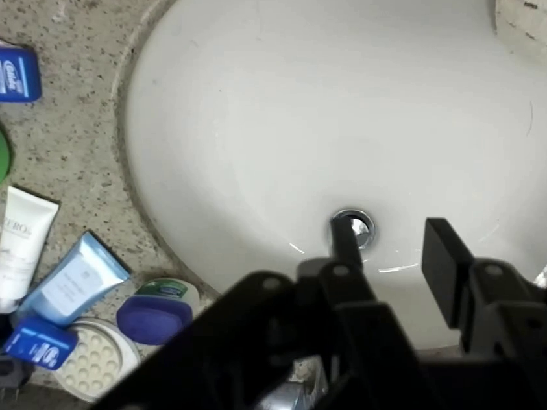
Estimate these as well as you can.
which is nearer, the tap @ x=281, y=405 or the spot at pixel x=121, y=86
spot at pixel x=121, y=86
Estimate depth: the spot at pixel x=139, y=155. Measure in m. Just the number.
0.408
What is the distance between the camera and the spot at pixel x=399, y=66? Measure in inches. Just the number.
14.2
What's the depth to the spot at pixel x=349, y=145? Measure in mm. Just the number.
394
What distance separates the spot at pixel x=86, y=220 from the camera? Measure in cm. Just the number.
42.4
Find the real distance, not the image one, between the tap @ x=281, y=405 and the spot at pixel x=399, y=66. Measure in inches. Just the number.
12.2
